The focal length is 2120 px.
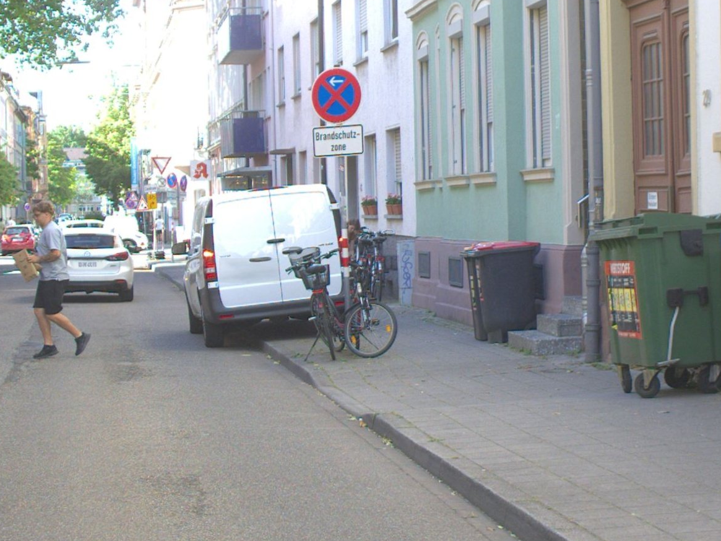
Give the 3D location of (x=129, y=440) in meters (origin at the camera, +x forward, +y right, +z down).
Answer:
(15.03, -1.64, 1.20)

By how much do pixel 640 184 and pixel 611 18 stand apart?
1653 mm

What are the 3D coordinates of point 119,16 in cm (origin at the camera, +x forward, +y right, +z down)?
(7577, -865, -905)

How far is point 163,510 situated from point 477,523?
1.71 meters

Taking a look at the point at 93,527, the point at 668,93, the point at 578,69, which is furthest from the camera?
the point at 578,69

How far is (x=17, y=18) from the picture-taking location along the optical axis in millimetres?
68646

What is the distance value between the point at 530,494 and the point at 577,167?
11.5 meters

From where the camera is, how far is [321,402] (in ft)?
59.7

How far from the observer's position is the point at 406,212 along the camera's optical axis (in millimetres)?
35321

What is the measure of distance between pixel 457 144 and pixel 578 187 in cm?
781

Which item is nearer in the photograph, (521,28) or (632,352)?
(632,352)

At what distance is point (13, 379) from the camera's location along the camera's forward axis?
21165mm

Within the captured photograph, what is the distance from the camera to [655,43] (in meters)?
19.6

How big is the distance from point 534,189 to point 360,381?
16.1 feet

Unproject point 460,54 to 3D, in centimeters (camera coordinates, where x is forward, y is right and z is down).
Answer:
(2815, 132, -284)

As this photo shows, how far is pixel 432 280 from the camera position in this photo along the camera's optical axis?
32.1m

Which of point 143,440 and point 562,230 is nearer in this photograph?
point 143,440

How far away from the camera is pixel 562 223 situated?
23.2 meters

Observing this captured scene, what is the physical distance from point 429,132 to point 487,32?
665cm

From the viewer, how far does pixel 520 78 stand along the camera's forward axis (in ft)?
79.4

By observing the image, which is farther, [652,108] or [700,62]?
[652,108]

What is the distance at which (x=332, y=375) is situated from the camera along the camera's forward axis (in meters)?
20.3

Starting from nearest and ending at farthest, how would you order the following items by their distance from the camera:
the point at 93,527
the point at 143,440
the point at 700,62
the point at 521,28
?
the point at 93,527
the point at 143,440
the point at 700,62
the point at 521,28
